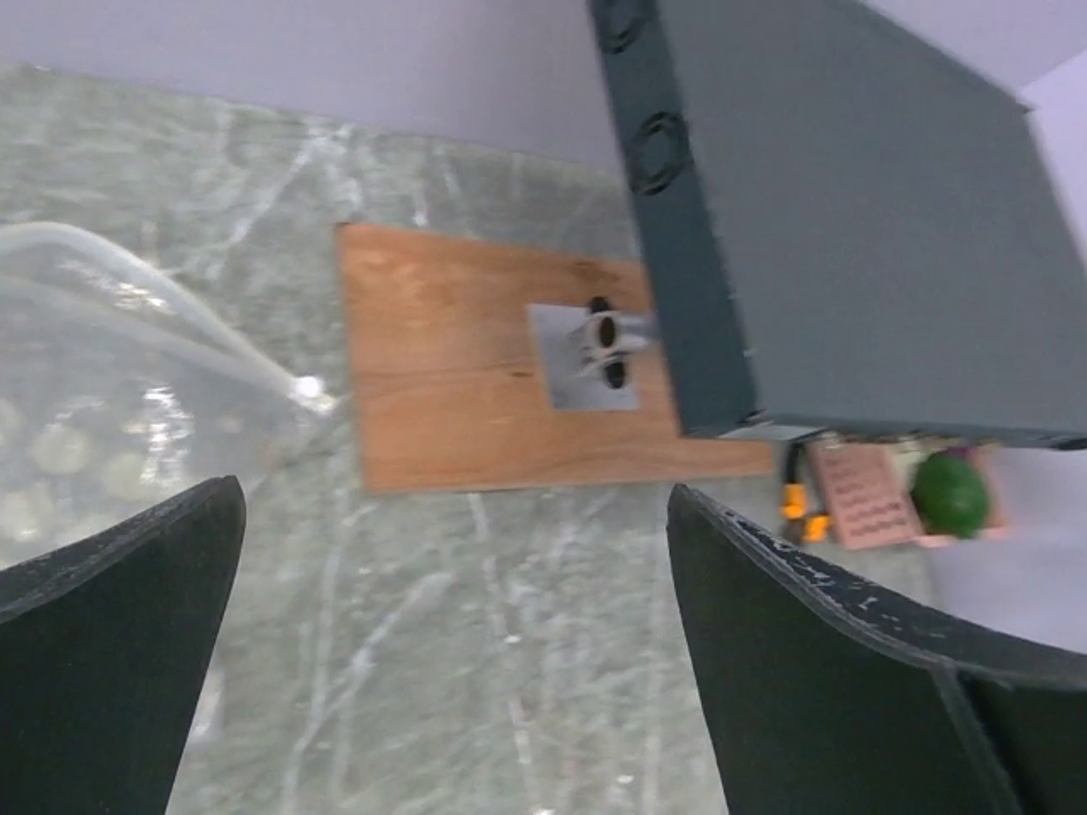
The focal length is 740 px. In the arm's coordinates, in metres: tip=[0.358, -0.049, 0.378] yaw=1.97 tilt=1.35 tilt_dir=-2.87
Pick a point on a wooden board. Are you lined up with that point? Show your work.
Wooden board: at (462, 428)
Where the gripper would land, going straight down: (176, 658)
Error right in the picture: about 0.178 m
Error up in the picture: about 0.181 m
Picture right, in the arm's axes = (cos(yaw), sin(yaw)) = (cos(1.97), sin(1.97)) = (-0.389, 0.921)
Picture up, in the arm's axes = (-sin(yaw), cos(yaw)) = (-0.921, -0.389)
Move = error right * picture right + error up * picture up = 0.178 * (-0.389, 0.921) + 0.181 * (-0.921, -0.389) = (-0.236, 0.094) m
Target = tip + move = (0.358, -0.049) + (-0.236, 0.094) = (0.122, 0.045) m
Distance to move = sqrt((-0.236)^2 + 0.094^2) = 0.254 m
Lined up (within 0.02 m)? 0.254 >= 0.02, so no
